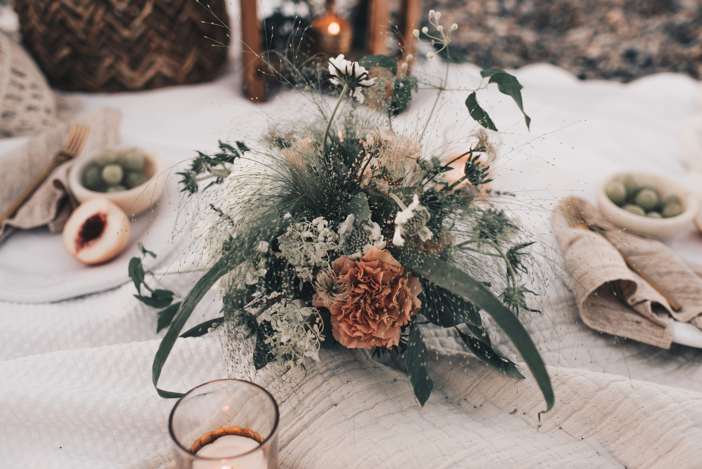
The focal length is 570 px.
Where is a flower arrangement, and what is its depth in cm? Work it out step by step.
Pixel: (354, 235)
Endpoints: (144, 249), (530, 242)
Size in the image = √((530 − 144)² + (249 − 242)²) = 386 px
Actual size ≈ 29.4 cm
Depth = focal length × actual size ÷ size in the image = 570 × 29.4 ÷ 386 = 43.4 cm
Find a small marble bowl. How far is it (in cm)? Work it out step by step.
Pixel: (128, 196)
Endpoints: (68, 182), (163, 184)
Size in the image = √((163 − 68)² + (184 − 182)²) = 95 px
Actual size ≈ 11.2 cm
Depth = focal length × actual size ÷ size in the image = 570 × 11.2 ÷ 95 = 67.2 cm
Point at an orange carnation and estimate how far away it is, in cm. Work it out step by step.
Pixel: (373, 300)
Endpoints: (353, 347), (391, 254)
Size in the image = √((391 − 353)² + (347 − 254)²) = 100 px
Actual size ≈ 7.3 cm
Depth = focal length × actual size ÷ size in the image = 570 × 7.3 ÷ 100 = 41.6 cm
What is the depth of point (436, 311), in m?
0.430
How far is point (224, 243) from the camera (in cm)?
43.2
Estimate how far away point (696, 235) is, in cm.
71.9
